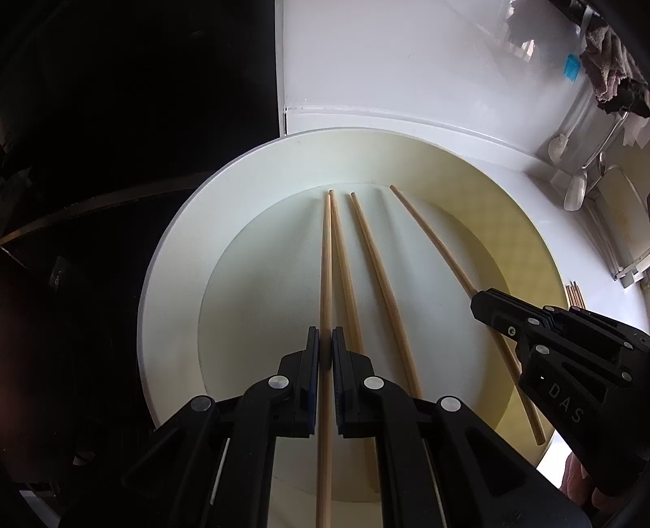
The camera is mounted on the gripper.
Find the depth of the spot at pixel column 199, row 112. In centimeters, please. 17.4
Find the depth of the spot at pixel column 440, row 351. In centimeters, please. 15.9
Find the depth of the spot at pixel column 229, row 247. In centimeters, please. 18.4
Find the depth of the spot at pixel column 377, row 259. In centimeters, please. 18.5
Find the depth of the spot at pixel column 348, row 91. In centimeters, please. 24.5
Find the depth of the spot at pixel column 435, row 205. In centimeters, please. 21.9
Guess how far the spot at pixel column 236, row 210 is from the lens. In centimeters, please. 17.6
